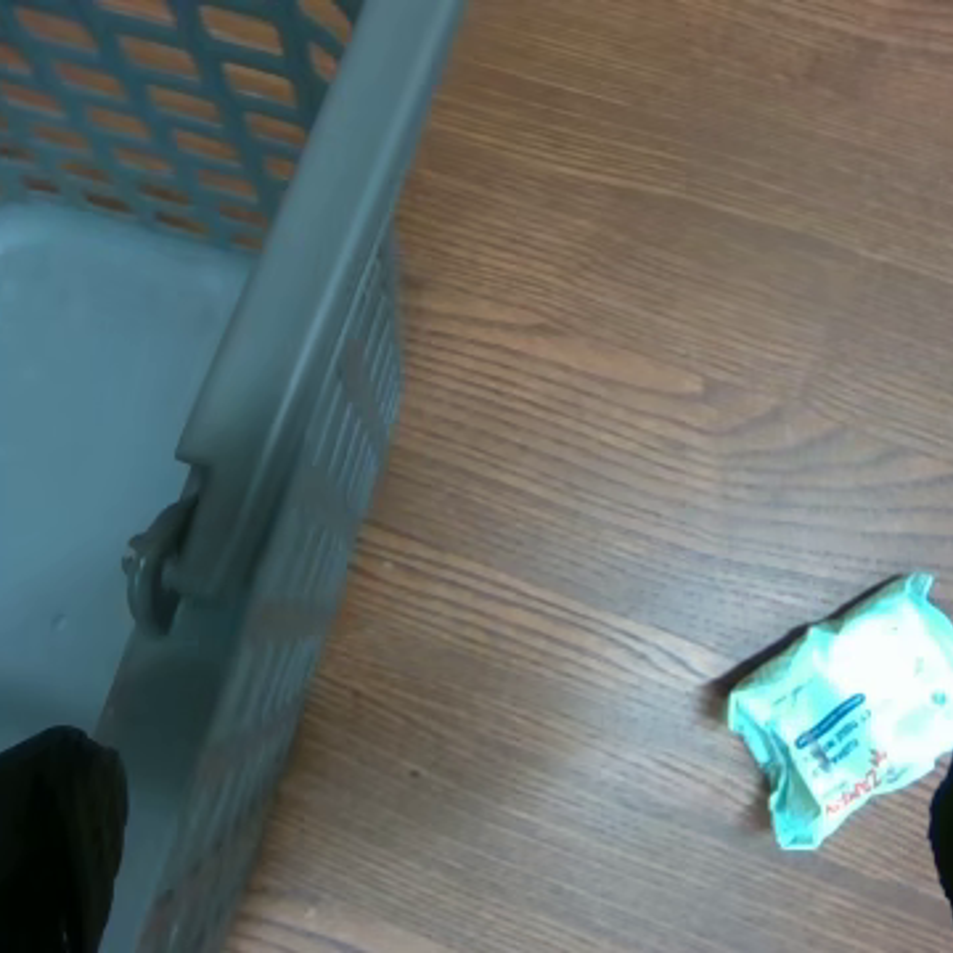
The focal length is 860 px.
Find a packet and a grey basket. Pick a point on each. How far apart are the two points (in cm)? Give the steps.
Packet: pixel (866, 700), depth: about 36.7 cm
Grey basket: pixel (1, 183), depth: about 38.5 cm
Gap in the image plane: about 44.6 cm
Depth gap = 38.5 - 36.7 = 1.8 cm
Distance = sqrt(gap in the image plane^2 + depth gap^2) = sqrt(44.6^2 + 1.8^2) = 44.6 cm
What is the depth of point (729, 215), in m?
0.431
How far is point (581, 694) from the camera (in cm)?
39.1
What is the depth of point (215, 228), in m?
0.383
